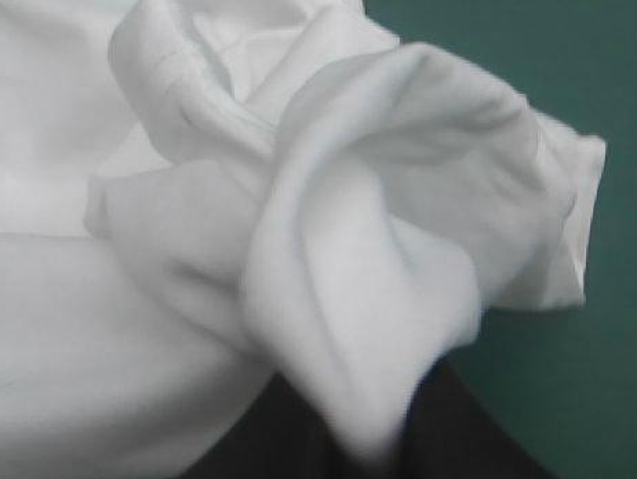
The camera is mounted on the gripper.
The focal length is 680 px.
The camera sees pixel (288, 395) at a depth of 9 cm.
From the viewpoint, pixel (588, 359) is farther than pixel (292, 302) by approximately 15 cm.
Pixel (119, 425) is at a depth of 14 cm.
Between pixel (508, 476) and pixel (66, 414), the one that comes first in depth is pixel (508, 476).
